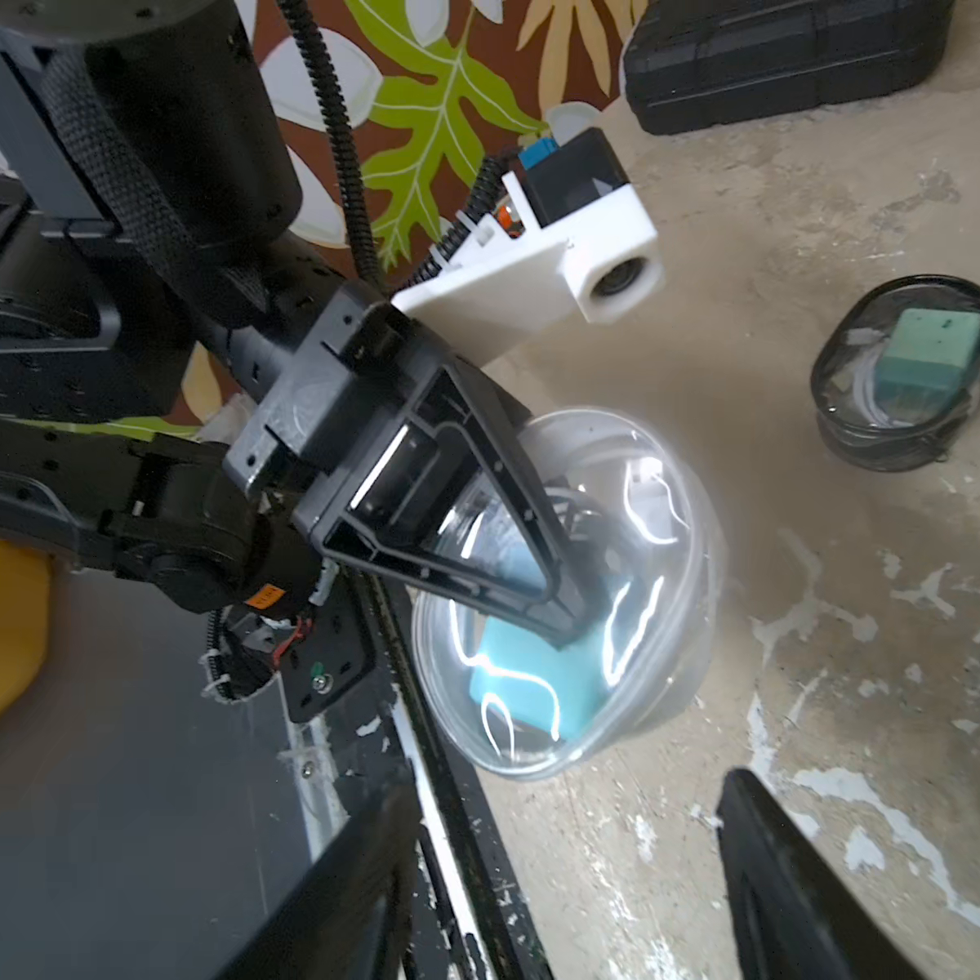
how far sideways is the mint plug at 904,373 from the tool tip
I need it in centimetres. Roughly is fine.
Right by 18 centimetres.
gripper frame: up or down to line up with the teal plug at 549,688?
Down.
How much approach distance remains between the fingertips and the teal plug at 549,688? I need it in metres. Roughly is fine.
Approximately 0.05 metres.
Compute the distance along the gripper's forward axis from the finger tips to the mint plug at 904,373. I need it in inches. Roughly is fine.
Approximately 9 inches.
